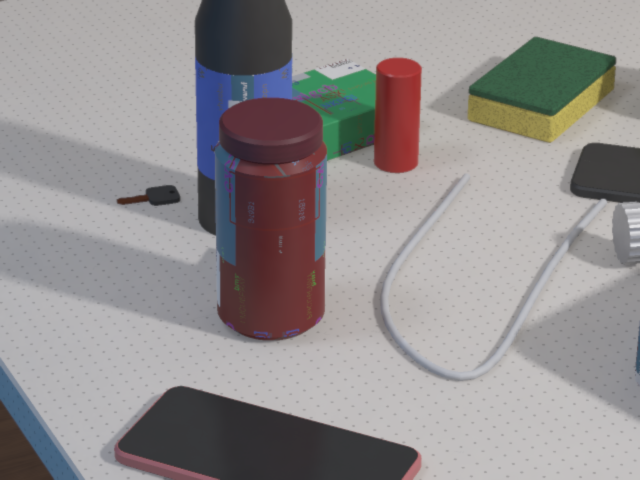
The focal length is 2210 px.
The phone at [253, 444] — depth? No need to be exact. 1.2 m
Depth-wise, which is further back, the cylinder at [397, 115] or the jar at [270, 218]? the cylinder
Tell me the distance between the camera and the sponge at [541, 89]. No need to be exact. 1.5 m
